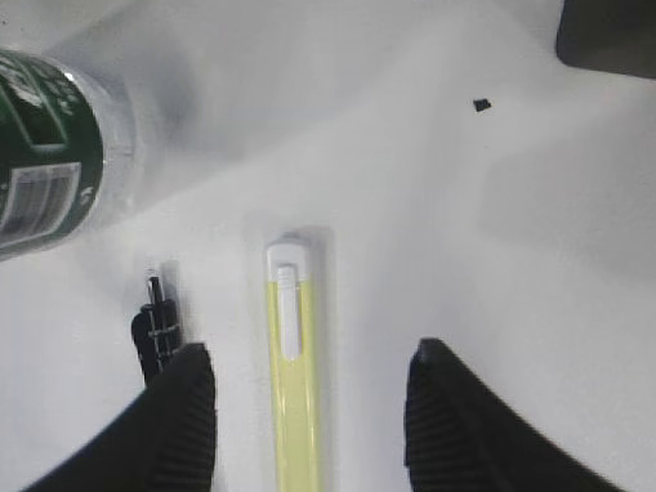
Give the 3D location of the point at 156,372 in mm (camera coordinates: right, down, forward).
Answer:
(-57, 42, 209)

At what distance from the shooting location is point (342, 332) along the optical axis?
0.685ft

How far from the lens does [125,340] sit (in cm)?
21.8

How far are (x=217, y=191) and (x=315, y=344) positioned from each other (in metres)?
0.060

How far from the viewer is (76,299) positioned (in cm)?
21.8

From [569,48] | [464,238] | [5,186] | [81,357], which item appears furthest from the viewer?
[81,357]

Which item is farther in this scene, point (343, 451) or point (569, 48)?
point (343, 451)

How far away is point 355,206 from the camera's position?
0.202m

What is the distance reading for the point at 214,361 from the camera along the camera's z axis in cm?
21.6

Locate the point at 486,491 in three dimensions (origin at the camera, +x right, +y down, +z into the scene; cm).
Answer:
(1.8, 2.8, 7.5)

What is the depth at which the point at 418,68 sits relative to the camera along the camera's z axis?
19.3 cm

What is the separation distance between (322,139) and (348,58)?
1.03 inches

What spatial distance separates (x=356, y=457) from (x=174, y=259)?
90mm

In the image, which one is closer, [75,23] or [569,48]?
[569,48]

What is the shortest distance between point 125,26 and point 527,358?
0.167 m

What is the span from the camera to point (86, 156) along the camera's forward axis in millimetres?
169

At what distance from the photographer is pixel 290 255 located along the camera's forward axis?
19.9 centimetres

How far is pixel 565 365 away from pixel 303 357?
8.2cm

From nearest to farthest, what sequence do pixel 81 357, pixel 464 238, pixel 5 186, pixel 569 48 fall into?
pixel 5 186 → pixel 569 48 → pixel 464 238 → pixel 81 357

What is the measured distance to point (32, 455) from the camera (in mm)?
231

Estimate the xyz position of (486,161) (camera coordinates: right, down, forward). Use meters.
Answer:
(0.049, -0.026, 0.195)

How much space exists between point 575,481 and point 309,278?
133 millimetres

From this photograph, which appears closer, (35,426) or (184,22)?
(184,22)
